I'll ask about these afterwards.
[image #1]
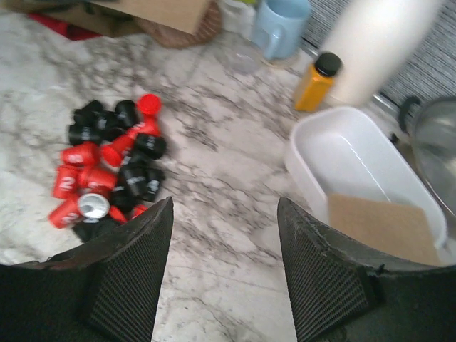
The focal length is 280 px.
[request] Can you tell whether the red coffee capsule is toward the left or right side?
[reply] left
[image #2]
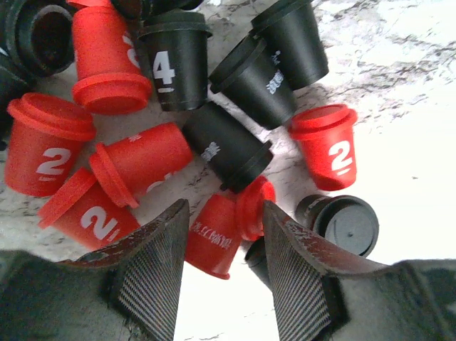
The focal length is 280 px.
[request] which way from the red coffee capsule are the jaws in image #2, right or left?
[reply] right
